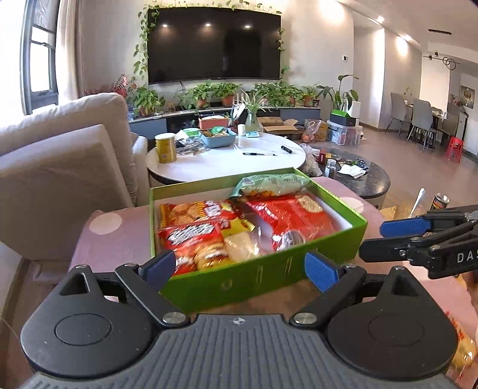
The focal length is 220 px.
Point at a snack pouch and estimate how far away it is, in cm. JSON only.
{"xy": [261, 185], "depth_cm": 35.7}
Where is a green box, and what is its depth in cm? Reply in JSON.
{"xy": [196, 291], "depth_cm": 22.1}
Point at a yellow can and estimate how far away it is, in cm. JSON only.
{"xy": [165, 141], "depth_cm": 89.4}
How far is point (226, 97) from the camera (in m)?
2.365
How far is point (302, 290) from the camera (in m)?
0.268
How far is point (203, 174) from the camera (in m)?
0.827
